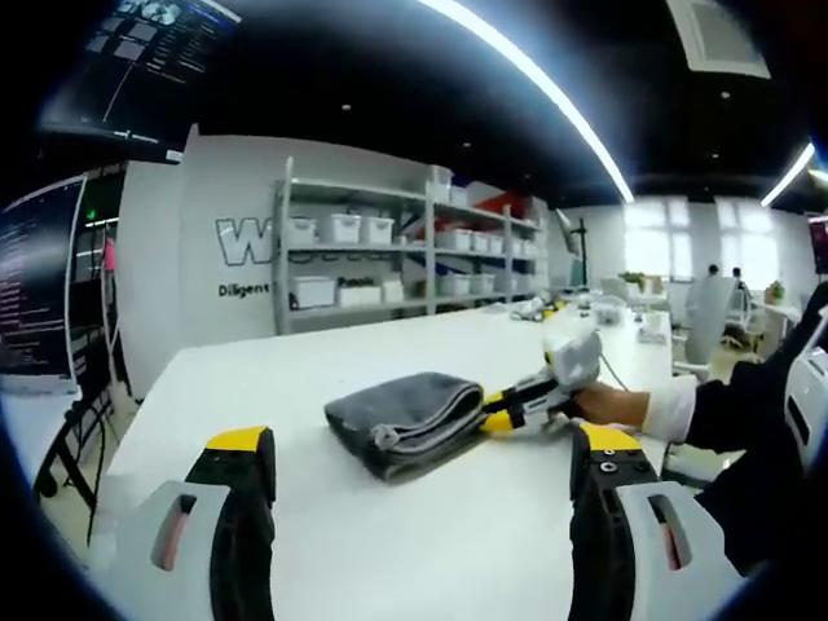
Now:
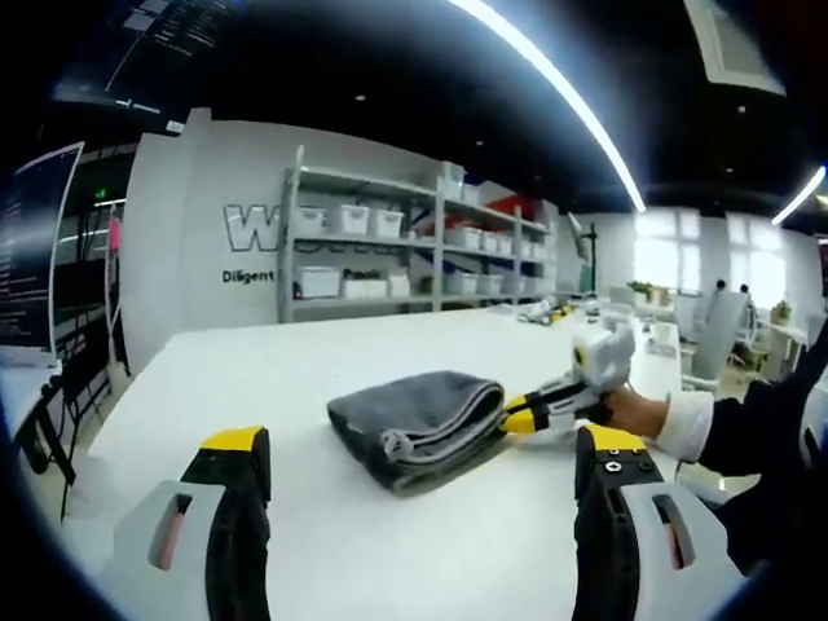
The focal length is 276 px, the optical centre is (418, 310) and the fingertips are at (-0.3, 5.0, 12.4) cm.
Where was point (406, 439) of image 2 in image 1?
[394, 432]
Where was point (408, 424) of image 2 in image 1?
[396, 420]
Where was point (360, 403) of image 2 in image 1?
[353, 404]
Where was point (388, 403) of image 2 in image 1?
[378, 402]
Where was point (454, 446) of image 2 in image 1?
[438, 439]
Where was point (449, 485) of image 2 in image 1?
[435, 472]
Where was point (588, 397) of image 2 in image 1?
[559, 396]
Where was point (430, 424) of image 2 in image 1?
[415, 420]
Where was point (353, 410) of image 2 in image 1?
[348, 411]
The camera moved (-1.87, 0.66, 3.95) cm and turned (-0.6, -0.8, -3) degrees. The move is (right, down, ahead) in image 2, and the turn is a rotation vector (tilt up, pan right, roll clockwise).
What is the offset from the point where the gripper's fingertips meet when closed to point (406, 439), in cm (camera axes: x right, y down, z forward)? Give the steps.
Match in image 1: (394, 432)
Lens distortion: too large to triangulate
Estimated depth: about 23.1 cm
Right of the camera: about -1.1 cm
Down from the camera: about 11.7 cm
Offset = (right, down, depth) - fingertips = (-1.1, 11.7, 23.1) - (-0.3, 5.0, 12.4) = (-0.8, 6.7, 10.7) cm
Would closing now pinch that exact spot? no
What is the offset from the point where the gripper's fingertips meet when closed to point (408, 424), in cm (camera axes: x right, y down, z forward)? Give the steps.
Match in image 1: (396, 420)
Lens distortion: too large to triangulate
Estimated depth: about 27.0 cm
Right of the camera: about -1.1 cm
Down from the camera: about 12.0 cm
Offset = (right, down, depth) - fingertips = (-1.1, 12.0, 27.0) - (-0.3, 5.0, 12.4) = (-0.8, 7.0, 14.6) cm
Would closing now pinch that exact spot? no
